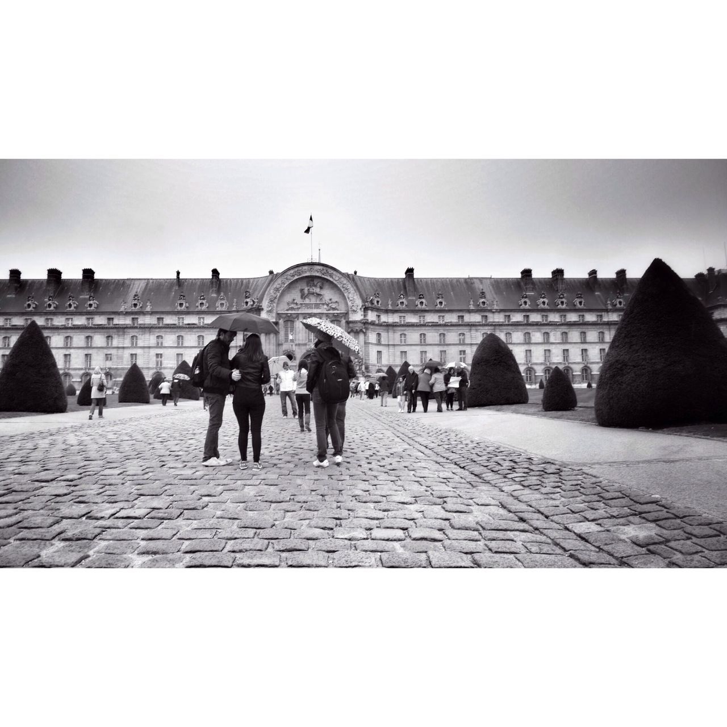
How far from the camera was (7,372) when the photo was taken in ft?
22.2

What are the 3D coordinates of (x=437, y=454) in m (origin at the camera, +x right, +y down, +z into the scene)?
(1.17, 1.43, 6.94)

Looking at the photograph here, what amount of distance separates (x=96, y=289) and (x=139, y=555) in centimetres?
5793

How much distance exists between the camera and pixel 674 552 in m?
2.81

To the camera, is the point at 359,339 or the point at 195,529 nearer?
the point at 195,529

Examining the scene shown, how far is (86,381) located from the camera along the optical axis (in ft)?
64.1

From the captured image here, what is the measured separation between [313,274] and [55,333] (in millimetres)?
27093

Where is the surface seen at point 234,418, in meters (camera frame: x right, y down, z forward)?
(-4.02, 1.73, 13.74)

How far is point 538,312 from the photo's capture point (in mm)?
31891

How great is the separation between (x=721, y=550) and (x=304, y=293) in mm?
52512

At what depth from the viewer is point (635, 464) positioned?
470cm

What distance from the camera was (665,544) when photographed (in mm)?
2898

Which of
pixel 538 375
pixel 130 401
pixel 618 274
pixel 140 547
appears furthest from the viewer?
pixel 538 375

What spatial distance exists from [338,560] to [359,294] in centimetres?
5264

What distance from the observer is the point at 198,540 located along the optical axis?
3.10 meters

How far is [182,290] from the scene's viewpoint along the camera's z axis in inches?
2245

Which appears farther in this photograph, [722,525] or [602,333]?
[602,333]

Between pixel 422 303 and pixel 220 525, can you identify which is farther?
pixel 422 303

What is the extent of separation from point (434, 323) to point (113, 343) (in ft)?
127

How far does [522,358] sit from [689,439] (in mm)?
32084

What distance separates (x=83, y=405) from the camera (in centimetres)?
1741

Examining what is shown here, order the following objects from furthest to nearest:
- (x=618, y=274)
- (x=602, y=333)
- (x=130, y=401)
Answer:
(x=130, y=401) → (x=602, y=333) → (x=618, y=274)

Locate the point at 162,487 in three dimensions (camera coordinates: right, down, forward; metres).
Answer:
(-2.07, 1.27, 4.54)
